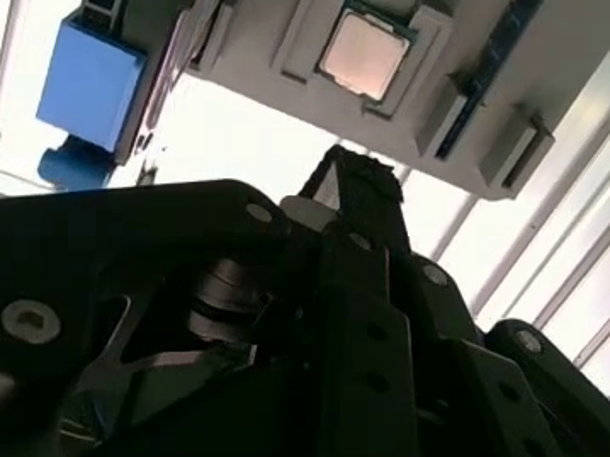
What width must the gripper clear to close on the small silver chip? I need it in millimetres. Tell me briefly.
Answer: 32 mm, roughly.
